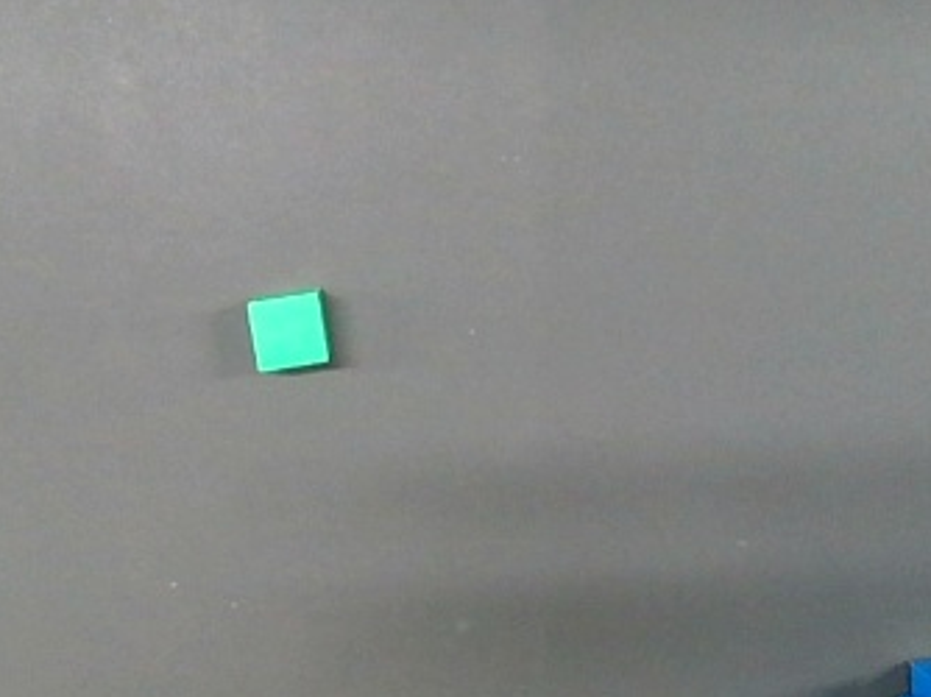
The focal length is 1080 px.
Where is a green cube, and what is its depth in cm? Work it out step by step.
Location: (288, 327)
Edges: (252, 338), (326, 327)
Apparent size = √((326 − 252)² + (338 − 327)²) = 75 px
Physical size ≈ 3.7 cm
Distance from the camera = focal length × physical size / apparent size = 1080 × 3.7 / 75 = 53.3 cm
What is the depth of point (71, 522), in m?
0.587
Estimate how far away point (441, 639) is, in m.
0.594
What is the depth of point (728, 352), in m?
0.564
